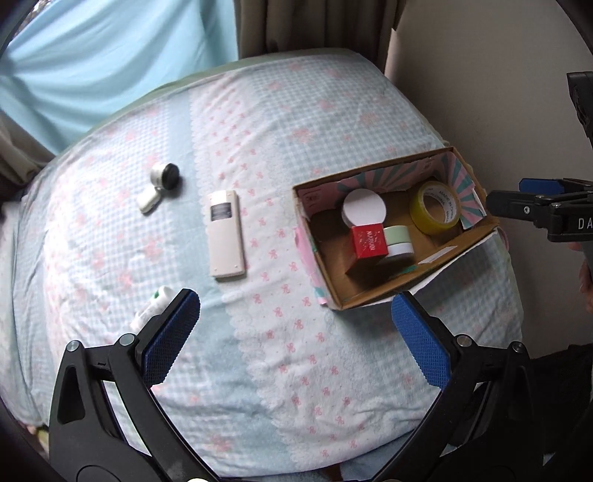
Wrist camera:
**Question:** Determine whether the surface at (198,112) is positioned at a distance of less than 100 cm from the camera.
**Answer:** Yes

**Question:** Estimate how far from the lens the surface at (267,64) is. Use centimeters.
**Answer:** About 55.2 cm from the camera.

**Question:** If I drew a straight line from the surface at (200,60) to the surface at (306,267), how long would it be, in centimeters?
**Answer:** Approximately 94.0 cm.

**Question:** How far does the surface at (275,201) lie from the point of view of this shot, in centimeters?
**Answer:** 40.6 cm.

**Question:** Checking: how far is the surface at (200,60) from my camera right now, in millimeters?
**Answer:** 710 mm from the camera.

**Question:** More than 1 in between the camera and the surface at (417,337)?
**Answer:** Yes

